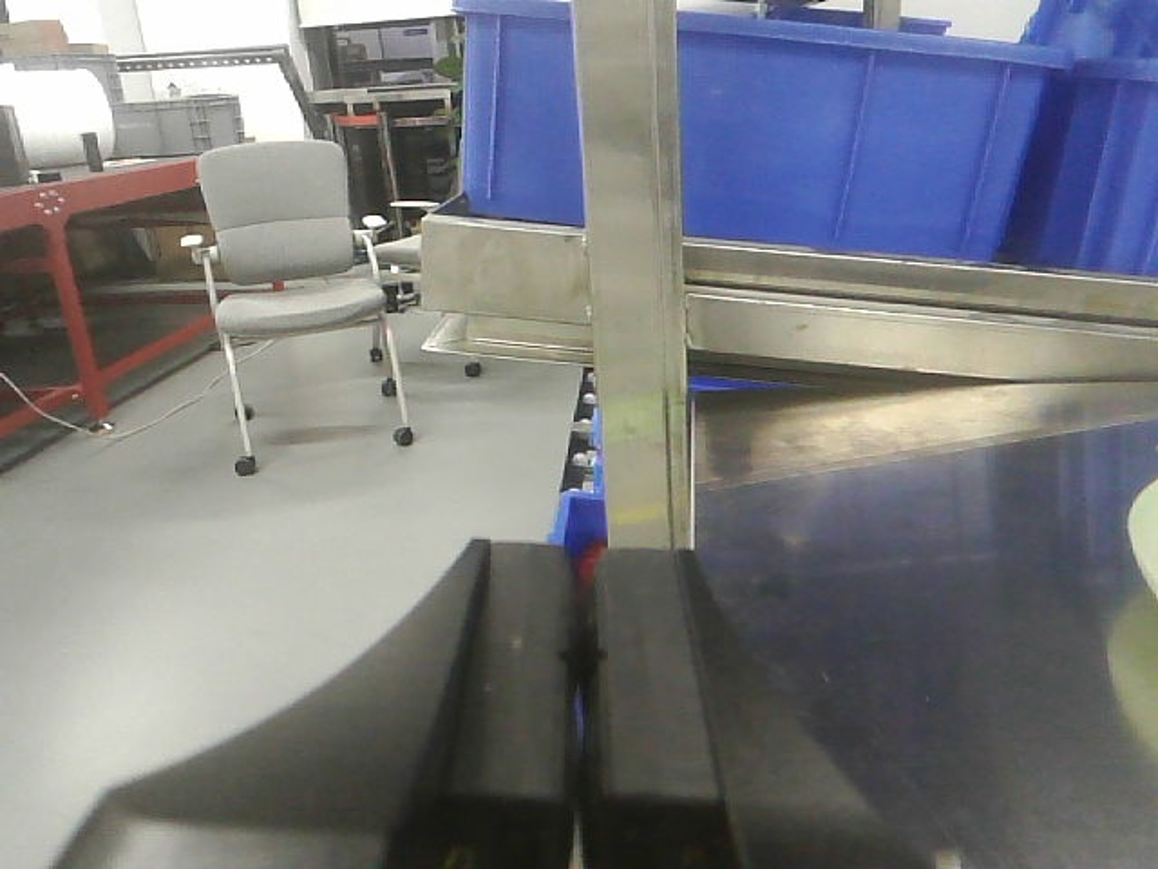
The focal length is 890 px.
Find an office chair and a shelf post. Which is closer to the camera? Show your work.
Office chair: at (290, 254), depth ~ 249.8 cm
Shelf post: at (630, 272), depth ~ 59.9 cm
Comparison: 59.9 < 249.8
Closer: shelf post
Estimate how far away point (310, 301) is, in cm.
239.4
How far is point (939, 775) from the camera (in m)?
0.30
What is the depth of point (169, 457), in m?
2.60
